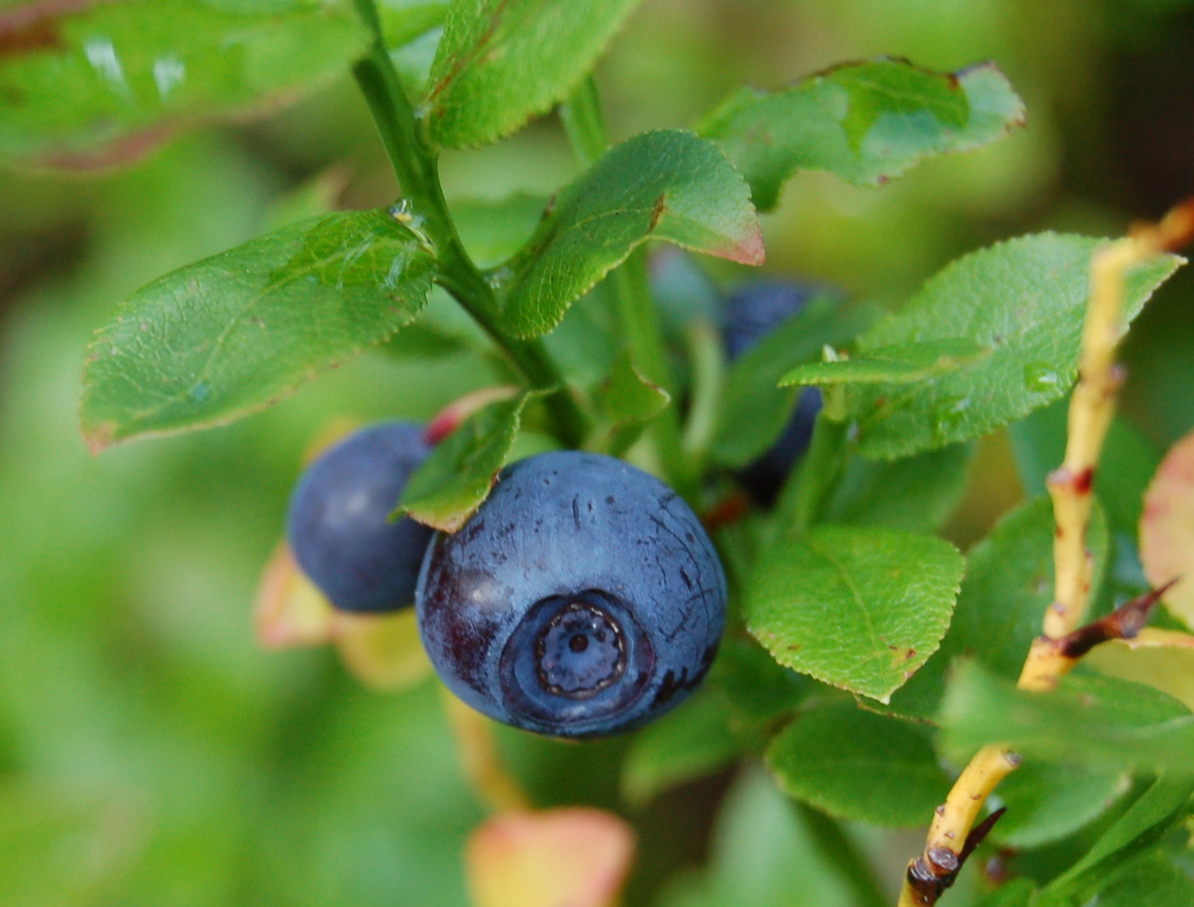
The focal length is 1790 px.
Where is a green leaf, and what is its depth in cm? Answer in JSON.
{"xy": [251, 326], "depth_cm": 4.8}
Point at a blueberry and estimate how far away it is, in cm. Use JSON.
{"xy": [574, 599], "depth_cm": 5.2}
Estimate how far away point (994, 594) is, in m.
0.057
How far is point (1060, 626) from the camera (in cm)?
4.5
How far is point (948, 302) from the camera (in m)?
0.056
